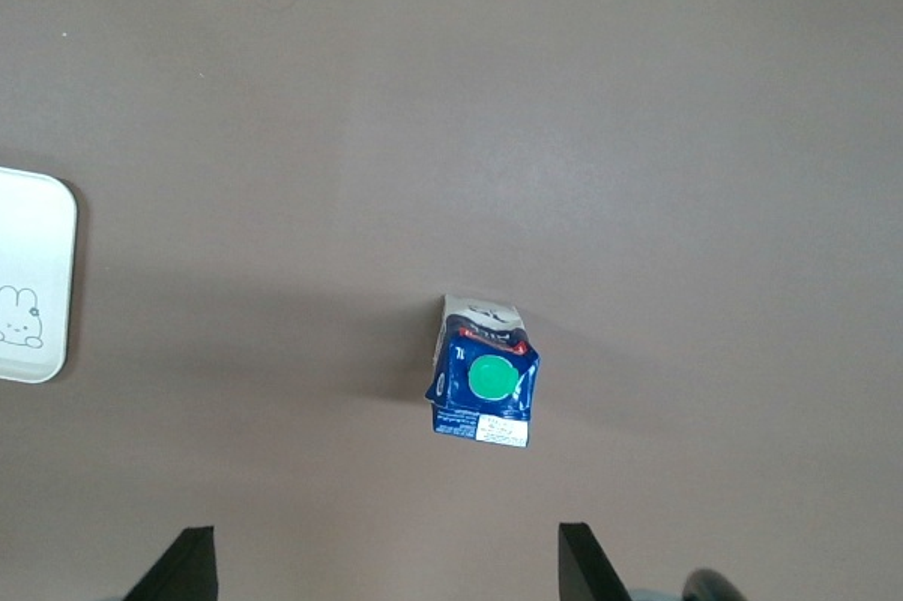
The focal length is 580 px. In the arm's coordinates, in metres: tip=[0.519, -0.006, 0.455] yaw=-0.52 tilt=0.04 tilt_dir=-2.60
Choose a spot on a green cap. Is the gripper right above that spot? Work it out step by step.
Green cap: pixel (493, 379)
Going straight down, the gripper lands at: (419, 313)
Offset right in the picture: about 0.057 m
Offset up in the picture: about -0.021 m
Picture right, in the arm's axes = (cos(yaw), sin(yaw)) = (cos(-0.52), sin(-0.52)) = (0.868, -0.497)
Picture up, in the arm's axes = (-sin(yaw), cos(yaw)) = (0.497, 0.868)
Move = offset right * picture right + offset up * picture up = 0.057 * (0.868, -0.497) + (-0.021) * (0.497, 0.868) = (0.039, -0.047) m
New position = tip + move = (0.519, -0.006) + (0.039, -0.047) = (0.558, -0.053) m
Length of the move = sqrt(0.039^2 + (-0.047)^2) = 0.061 m
Lined up (within 0.02 m)? 0.061 >= 0.02, so no
